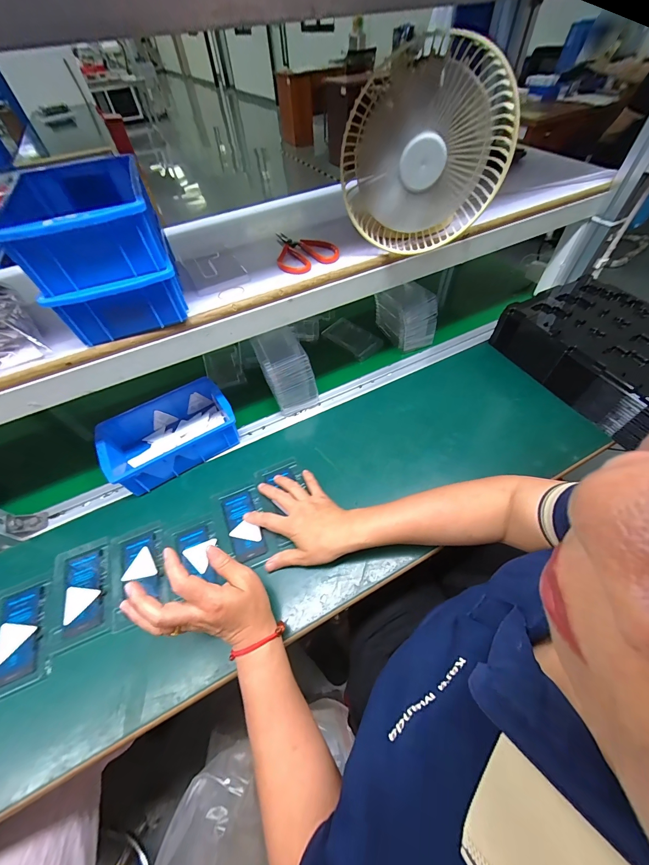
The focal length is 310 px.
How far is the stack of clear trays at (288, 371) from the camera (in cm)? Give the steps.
Edge pixels: (272, 331), (303, 410)
Actual span: about 15.5 cm
Span in the image = sqrt((303 - 272)^2 + (410 - 331)^2) = 85 px
Distance = focal length * actual span / span in the image = 310 * 15.5 / 85 = 56.5 cm
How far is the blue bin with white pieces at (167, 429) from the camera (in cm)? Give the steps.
Edge pixels: (100, 469), (229, 404)
Actual span: about 24.6 cm
Span in the image = sqrt((229 - 100)^2 + (469 - 404)^2) = 144 px
Distance = focal length * actual span / span in the image = 310 * 24.6 / 144 = 53.0 cm
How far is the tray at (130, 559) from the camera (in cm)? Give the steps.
Edge pixels: (156, 528), (156, 598)
Actual span: about 9.7 cm
Span in the image = 598 - 528 = 70 px
Distance = focal length * actual span / span in the image = 310 * 9.7 / 70 = 43.0 cm
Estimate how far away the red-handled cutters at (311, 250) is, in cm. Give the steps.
Edge pixels: (277, 241), (339, 251)
Actual span: about 9.6 cm
Span in the image = sqrt((339 - 277)^2 + (251 - 241)^2) = 63 px
Distance = focal length * actual span / span in the image = 310 * 9.6 / 63 = 47.2 cm
